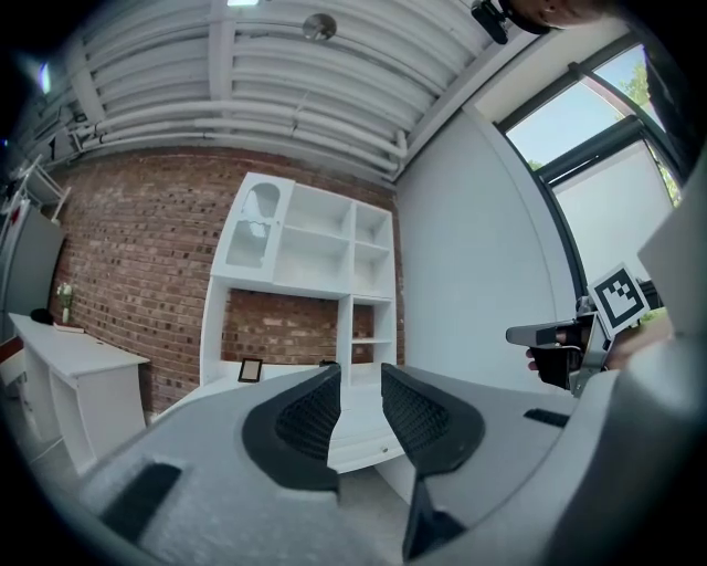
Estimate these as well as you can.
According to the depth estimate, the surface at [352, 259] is ninety-five centimetres from the camera.
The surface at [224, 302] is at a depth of seventy-nine centimetres.
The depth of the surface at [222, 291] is seventy-four centimetres.
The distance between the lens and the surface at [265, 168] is one hundred sixteen centimetres.
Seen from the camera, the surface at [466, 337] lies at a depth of eighty-five centimetres.
